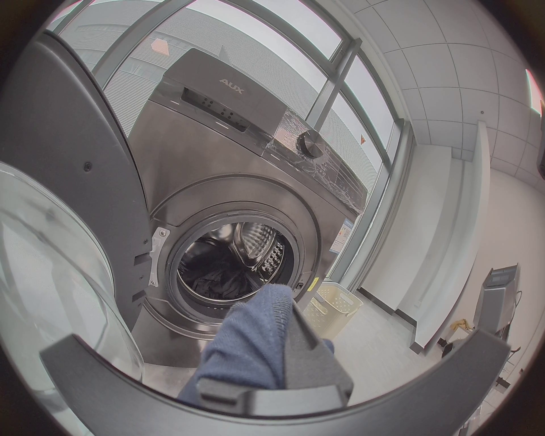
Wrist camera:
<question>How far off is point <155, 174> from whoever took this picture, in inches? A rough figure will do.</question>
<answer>Its depth is about 7 in.</answer>
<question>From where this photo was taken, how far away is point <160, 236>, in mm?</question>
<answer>Close to 219 mm.</answer>
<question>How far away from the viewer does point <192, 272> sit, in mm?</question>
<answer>Point <192, 272> sits about 498 mm away.</answer>
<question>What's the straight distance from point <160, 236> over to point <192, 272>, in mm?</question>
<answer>approx 346 mm</answer>
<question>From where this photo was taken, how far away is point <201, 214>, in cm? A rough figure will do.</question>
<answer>It's about 24 cm away.</answer>
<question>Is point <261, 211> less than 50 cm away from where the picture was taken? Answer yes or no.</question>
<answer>yes</answer>
